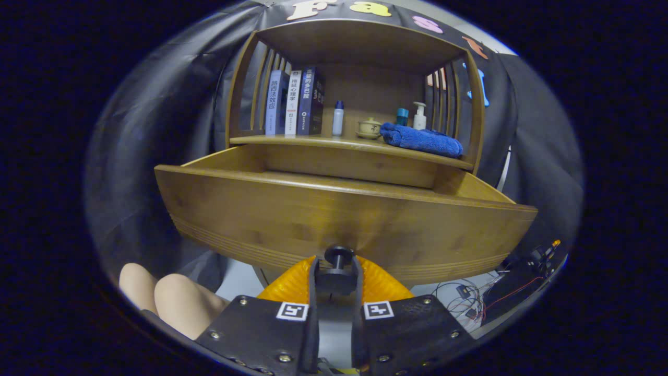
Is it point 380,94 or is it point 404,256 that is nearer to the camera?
point 404,256

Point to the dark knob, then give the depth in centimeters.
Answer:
[338, 256], 14.1 centimeters

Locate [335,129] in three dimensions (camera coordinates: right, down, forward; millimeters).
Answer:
(-6, -245, 522)

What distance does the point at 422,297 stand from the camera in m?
0.064

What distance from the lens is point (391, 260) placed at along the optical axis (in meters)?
0.150

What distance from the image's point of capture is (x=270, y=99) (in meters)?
0.401

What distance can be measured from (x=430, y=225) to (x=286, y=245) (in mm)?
135

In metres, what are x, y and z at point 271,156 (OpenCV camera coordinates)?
(-0.183, -0.120, 0.435)

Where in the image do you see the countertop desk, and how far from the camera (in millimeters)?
[344,143], 293 millimeters

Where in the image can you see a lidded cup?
(369,128)

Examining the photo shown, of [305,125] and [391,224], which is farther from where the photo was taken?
[305,125]

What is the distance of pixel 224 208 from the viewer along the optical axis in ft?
0.476

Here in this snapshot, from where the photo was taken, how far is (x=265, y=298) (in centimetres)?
7.3

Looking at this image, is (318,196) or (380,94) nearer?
(318,196)

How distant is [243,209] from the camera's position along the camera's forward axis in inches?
5.58

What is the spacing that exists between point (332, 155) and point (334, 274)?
0.357 meters

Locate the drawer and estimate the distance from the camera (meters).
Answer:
(334, 219), 0.138 meters

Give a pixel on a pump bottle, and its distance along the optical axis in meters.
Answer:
(419, 116), 0.479 meters

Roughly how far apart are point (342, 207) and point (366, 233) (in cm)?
3.4

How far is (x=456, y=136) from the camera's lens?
344mm

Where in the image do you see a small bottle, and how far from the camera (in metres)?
(338, 117), 0.499 metres

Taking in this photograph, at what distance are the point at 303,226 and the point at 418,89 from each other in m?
0.716

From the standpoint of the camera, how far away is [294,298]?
77mm
